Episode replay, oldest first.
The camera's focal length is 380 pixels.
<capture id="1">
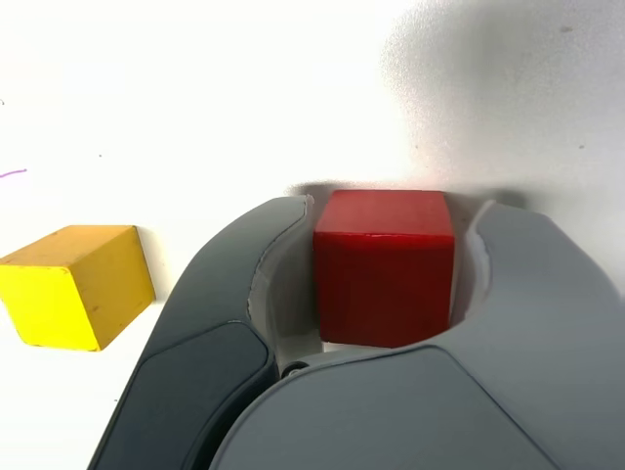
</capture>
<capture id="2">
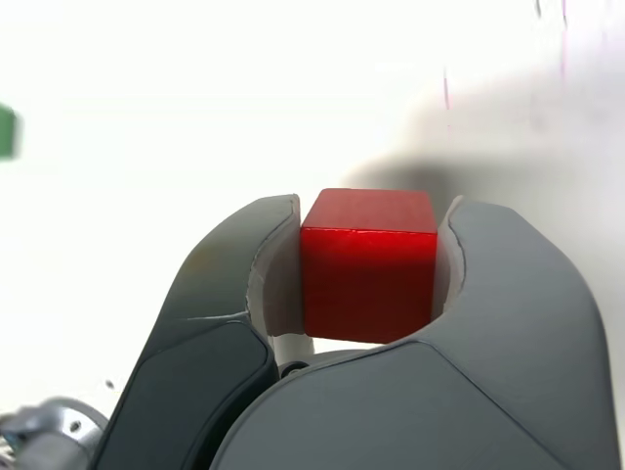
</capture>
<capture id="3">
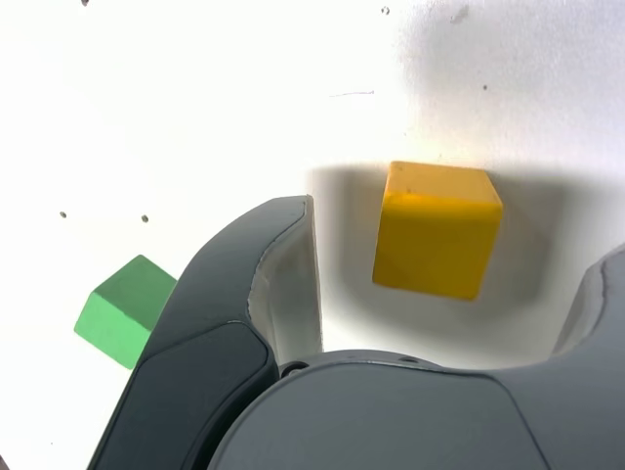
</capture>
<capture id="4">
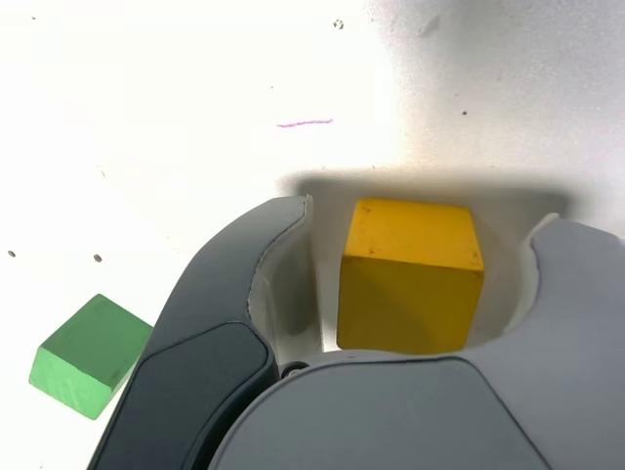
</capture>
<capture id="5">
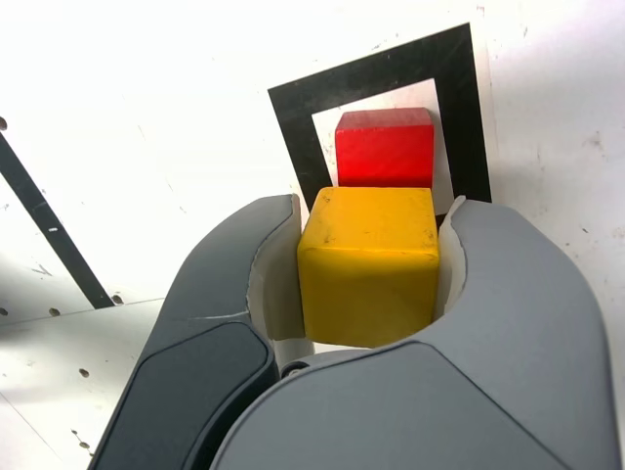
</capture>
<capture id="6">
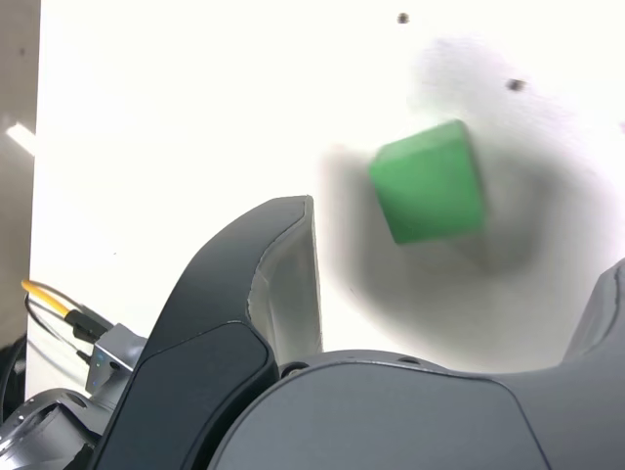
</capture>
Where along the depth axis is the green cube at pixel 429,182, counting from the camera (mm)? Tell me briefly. It's 158 mm away.
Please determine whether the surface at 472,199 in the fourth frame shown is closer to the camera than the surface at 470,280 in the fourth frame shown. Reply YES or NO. NO
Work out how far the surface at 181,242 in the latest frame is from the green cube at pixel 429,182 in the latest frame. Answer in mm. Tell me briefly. Roughly 192 mm.
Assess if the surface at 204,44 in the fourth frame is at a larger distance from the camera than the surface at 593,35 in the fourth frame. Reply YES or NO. YES
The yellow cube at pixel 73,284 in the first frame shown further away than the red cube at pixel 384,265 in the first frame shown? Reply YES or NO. YES
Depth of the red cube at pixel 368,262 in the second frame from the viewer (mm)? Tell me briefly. Roughly 110 mm.
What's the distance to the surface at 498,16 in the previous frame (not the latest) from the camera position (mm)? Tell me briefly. I'd say 162 mm.
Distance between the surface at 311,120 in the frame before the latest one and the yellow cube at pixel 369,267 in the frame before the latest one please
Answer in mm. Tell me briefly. I get 114 mm.
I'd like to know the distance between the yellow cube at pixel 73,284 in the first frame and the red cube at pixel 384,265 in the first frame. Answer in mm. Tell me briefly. My estimate is 116 mm.
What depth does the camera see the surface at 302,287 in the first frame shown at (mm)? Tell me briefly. Roughly 114 mm.
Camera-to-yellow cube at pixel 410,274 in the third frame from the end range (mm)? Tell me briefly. Somewhere near 110 mm.
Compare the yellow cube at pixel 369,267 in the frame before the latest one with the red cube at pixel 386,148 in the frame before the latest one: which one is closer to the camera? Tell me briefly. It looks like the yellow cube is nearer.
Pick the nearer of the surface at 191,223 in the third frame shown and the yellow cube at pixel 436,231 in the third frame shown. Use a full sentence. The yellow cube at pixel 436,231 in the third frame shown is in front.
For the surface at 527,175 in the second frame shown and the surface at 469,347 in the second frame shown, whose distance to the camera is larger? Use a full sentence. I'd go with the surface at 527,175 in the second frame shown.
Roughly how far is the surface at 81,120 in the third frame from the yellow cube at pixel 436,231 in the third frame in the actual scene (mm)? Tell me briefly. Just about 186 mm.
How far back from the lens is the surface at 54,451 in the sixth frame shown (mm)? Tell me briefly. 273 mm, roughly.
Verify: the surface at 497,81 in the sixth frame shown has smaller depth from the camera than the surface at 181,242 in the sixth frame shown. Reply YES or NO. YES
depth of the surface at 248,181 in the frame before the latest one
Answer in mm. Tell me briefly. 219 mm from the camera.
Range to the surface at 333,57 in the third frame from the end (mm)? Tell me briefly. Close to 122 mm.
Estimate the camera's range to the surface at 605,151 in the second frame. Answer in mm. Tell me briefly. It's roughly 222 mm from the lens.
